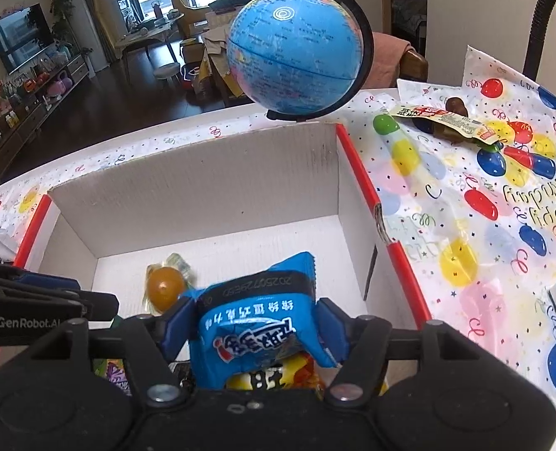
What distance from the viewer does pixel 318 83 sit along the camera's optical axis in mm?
254

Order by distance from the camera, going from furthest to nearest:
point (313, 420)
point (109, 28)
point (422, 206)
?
point (109, 28), point (422, 206), point (313, 420)

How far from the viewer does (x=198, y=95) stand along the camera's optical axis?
7.190ft

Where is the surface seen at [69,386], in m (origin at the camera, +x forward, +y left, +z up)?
(0.047, 0.043, -0.034)

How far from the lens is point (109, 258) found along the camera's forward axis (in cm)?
31.0

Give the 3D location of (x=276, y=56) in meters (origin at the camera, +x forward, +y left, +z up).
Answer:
(0.235, -0.001, 0.143)

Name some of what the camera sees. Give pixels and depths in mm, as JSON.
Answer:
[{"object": "blue snack packet", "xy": [258, 322], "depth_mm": 119}, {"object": "white cardboard box", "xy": [196, 194], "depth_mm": 272}]

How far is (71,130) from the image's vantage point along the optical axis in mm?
2325

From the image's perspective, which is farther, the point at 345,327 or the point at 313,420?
the point at 345,327

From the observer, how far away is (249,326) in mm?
119

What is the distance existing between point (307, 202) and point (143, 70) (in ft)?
11.913

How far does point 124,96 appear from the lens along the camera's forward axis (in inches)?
101.73

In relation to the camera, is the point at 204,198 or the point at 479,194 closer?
the point at 204,198

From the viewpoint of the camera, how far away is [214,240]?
31.0 centimetres

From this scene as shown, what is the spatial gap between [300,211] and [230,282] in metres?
0.176

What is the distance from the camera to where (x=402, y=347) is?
0.269 feet

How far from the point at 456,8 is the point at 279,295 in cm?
96.6

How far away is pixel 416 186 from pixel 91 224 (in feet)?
1.125
